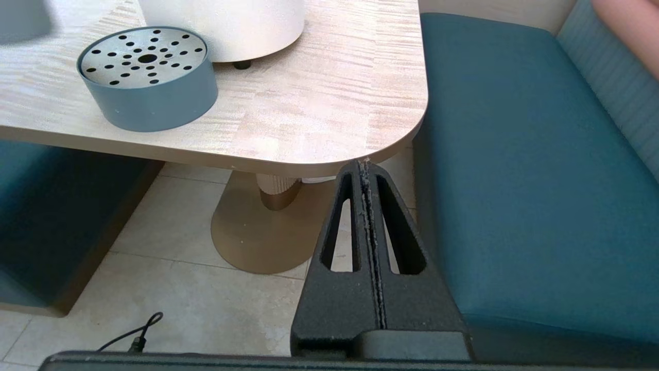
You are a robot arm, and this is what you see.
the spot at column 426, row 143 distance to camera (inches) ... 35.1
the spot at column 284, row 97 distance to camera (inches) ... 15.1
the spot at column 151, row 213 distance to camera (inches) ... 45.8
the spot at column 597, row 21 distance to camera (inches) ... 41.3
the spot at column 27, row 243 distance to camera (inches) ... 29.3
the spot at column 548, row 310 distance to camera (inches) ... 21.8
